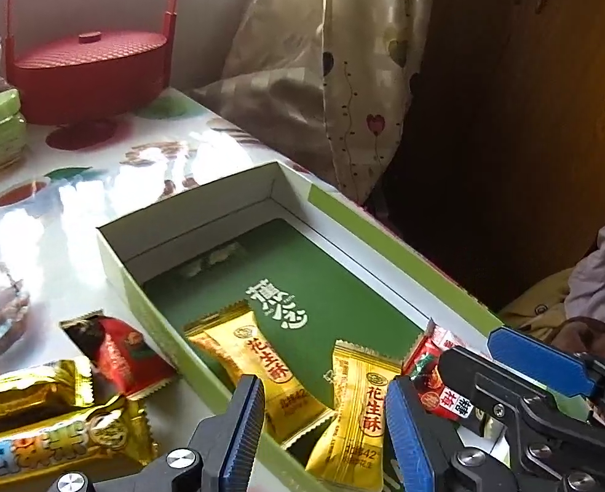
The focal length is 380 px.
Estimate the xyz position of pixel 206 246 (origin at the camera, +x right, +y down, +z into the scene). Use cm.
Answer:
(-6.5, -0.1, 24.9)

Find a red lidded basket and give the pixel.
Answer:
(91, 56)

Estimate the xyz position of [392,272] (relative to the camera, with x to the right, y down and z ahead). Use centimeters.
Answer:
(6.0, 1.7, 24.7)

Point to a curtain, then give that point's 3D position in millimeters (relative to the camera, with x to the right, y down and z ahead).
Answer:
[356,31], at (90, -386, 593)

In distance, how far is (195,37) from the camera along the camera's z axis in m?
0.635

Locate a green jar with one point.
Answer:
(0, 126)

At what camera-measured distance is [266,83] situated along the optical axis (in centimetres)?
62.6

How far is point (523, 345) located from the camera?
0.505 ft

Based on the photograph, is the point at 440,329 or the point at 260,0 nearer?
the point at 440,329

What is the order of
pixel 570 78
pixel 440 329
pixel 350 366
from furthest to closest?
1. pixel 570 78
2. pixel 440 329
3. pixel 350 366

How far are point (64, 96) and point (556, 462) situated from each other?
0.488 m

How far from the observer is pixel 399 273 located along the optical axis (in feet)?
0.797

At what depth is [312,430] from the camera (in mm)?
165

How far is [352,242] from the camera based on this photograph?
0.262 metres

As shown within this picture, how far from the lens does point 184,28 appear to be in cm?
60.6

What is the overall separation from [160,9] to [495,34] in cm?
69.0

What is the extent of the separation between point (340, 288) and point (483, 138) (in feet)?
2.453

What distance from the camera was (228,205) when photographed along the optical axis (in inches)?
10.58

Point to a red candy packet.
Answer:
[439, 369]

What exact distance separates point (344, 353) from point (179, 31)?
2.190 feet

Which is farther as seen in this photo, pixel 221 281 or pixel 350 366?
pixel 221 281
